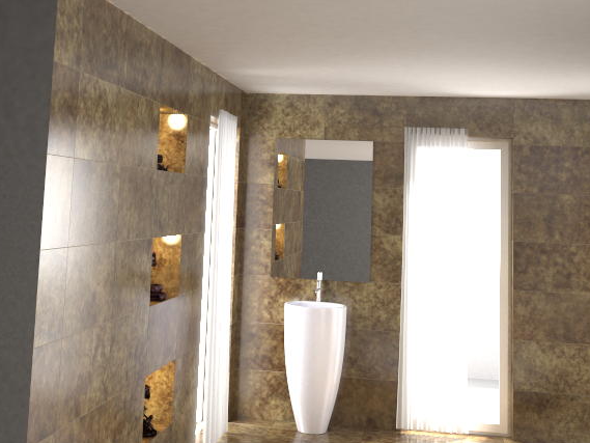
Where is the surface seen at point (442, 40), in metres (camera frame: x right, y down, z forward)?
(0.76, -0.93, 4.58)

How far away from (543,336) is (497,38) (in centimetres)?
303

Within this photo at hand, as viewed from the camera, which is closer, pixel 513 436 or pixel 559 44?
pixel 559 44

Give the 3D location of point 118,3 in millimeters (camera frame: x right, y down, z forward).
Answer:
(-792, -973, 3908)

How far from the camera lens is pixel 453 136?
689 cm

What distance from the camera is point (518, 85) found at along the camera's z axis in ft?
20.1

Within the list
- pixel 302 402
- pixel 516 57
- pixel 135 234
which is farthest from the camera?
pixel 302 402

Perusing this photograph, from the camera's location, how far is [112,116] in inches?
159

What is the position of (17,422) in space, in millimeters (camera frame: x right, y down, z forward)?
(-1014, 723, 3367)

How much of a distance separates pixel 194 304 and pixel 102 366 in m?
1.66

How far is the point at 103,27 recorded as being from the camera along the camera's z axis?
3830 mm

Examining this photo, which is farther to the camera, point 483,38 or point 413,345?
point 413,345

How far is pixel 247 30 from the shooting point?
14.6 feet

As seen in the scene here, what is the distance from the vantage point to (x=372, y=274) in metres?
7.00

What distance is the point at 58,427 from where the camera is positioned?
12.0ft

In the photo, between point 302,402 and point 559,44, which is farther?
point 302,402

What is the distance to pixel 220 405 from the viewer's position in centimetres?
642

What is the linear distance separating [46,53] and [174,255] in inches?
86.9

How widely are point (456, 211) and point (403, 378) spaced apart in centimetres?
129

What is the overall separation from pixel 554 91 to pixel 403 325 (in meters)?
2.04

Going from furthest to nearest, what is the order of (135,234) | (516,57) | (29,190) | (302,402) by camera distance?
1. (302,402)
2. (516,57)
3. (135,234)
4. (29,190)

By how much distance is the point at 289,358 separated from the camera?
6.73 m

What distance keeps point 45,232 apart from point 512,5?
6.93 feet
